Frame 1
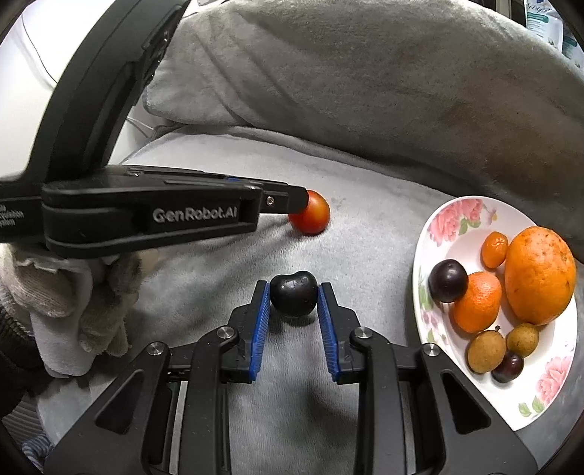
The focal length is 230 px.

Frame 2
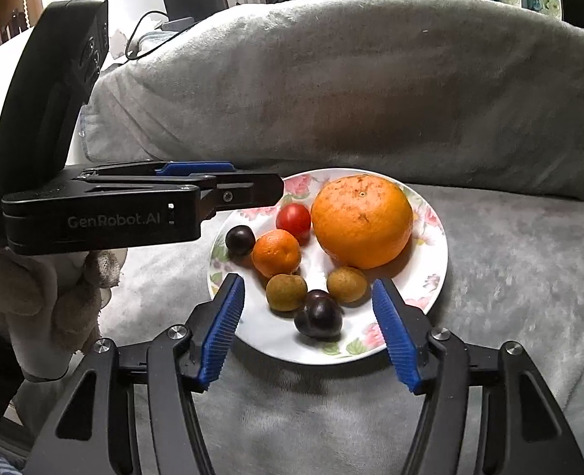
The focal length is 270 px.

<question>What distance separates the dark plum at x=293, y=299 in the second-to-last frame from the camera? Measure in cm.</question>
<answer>12.1cm</answer>
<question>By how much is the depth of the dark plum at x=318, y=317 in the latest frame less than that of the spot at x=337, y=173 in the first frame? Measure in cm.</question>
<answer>7.8cm</answer>
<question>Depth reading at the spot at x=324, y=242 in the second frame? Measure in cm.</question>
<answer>18.3cm</answer>
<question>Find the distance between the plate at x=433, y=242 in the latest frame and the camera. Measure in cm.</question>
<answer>17.3cm</answer>
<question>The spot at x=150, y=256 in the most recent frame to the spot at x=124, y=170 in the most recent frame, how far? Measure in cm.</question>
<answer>15.5cm</answer>
